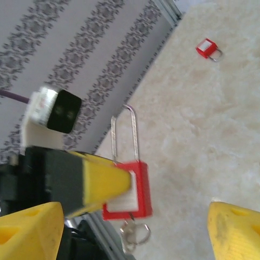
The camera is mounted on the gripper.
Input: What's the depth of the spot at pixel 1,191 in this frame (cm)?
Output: Roughly 17.1 centimetres from the viewpoint.
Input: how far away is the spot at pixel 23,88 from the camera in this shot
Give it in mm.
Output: Looks like 620 millimetres.
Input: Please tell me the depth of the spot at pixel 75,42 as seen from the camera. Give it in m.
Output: Close to 0.661 metres.
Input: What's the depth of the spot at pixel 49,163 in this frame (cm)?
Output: Its depth is about 18.3 centimetres.
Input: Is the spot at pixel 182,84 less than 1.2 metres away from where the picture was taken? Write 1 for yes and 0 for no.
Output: 1
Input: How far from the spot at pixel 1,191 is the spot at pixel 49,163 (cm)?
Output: Roughly 4.2 centimetres.
